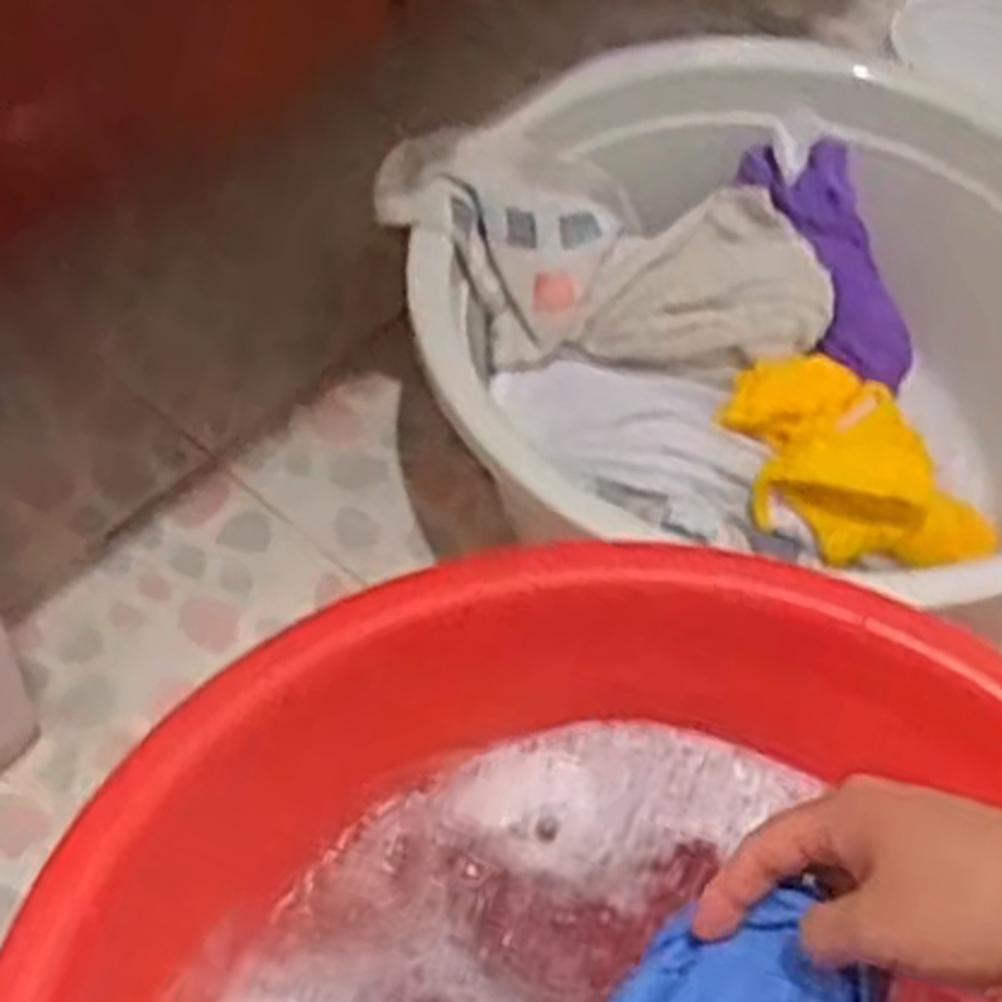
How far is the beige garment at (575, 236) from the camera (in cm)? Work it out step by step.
Edges: (377, 216), (835, 306)
Real span ≈ 26.2 cm
Span in the image = √((835 − 377)² + (306 − 216)²) = 467 px
Focal length ≈ 1440 px
Distance from the camera = focal length × real span / span in the image = 1440 × 26.2 / 467 = 80.8 cm
